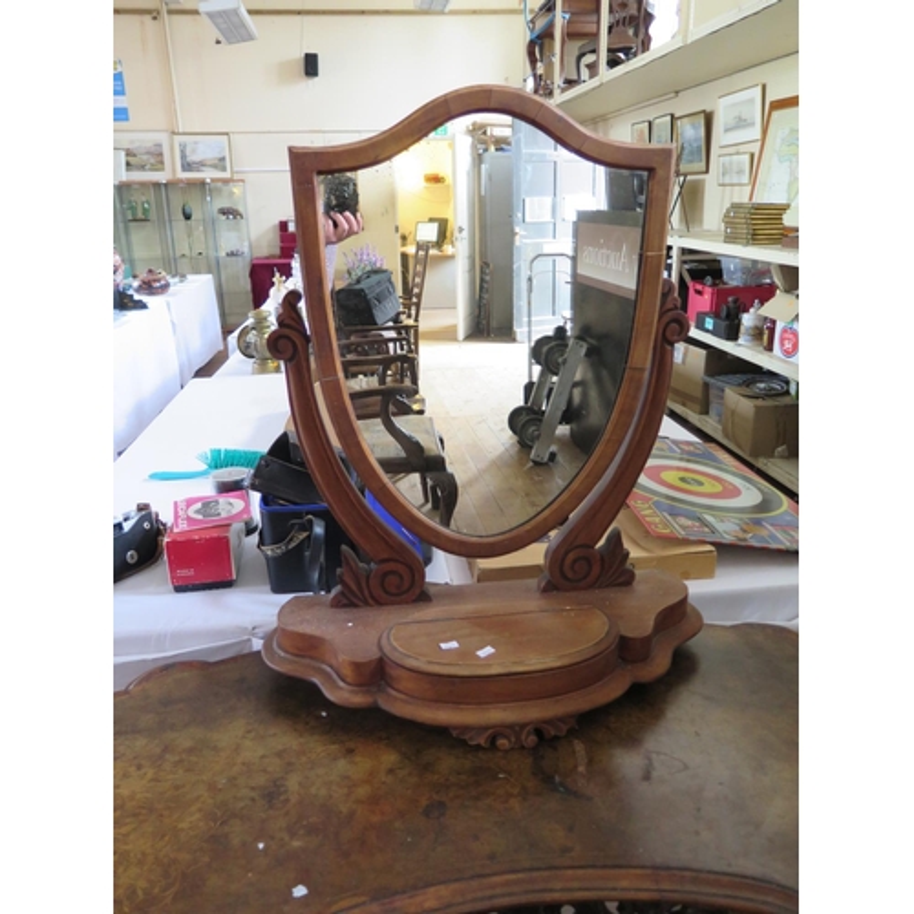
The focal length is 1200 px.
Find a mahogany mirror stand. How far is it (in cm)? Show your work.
Pixel: (483, 624)
Endpoints: (483, 744), (494, 86)
Size in the image = sqrt((494 - 483)^2 + (744 - 86)^2) = 658 px
Real size: about 71.9 cm
Depth = focal length * real size / size in the image = 1200 * 71.9 / 658 = 131.1 cm
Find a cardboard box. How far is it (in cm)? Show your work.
Pixel: (635, 543)
Endpoints: (476, 565), (715, 551)
Size in the image = sqrt((715 - 476)^2 + (565 - 551)^2) = 239 px
Real size: about 31.6 cm
Depth = focal length * real size / size in the image = 1200 * 31.6 / 239 = 158.7 cm
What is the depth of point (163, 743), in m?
1.243
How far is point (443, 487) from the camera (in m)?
1.429
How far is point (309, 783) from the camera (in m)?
1.194
